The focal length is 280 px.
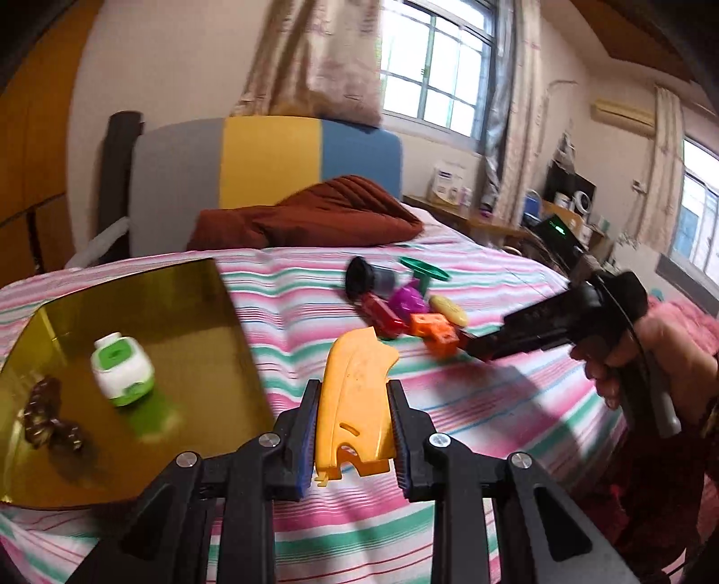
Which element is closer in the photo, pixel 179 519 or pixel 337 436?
pixel 179 519

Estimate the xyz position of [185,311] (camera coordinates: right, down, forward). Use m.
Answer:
(-0.203, -0.002, 0.291)

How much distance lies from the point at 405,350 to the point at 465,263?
1.283 ft

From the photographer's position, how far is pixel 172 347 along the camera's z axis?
0.236m

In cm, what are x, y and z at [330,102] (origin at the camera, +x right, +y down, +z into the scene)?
(-9.1, -83.3, 86.0)

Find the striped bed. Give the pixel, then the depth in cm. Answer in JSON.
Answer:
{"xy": [517, 404], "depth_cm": 22.8}

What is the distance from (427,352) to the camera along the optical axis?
287mm

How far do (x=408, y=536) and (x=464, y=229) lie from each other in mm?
1169

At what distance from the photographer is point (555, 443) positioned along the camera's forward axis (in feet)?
0.609

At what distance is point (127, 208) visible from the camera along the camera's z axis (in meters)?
0.720

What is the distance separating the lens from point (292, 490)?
63mm

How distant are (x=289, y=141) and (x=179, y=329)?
895 mm

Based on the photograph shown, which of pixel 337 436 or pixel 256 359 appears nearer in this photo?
pixel 337 436

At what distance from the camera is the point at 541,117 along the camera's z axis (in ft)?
4.010

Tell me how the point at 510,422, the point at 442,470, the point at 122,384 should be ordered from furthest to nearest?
the point at 510,422 → the point at 122,384 → the point at 442,470

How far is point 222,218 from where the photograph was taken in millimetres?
459

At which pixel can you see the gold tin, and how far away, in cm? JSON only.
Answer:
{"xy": [225, 324], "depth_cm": 28.1}

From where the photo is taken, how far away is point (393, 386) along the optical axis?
0.111 metres

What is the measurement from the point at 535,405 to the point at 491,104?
2025 mm
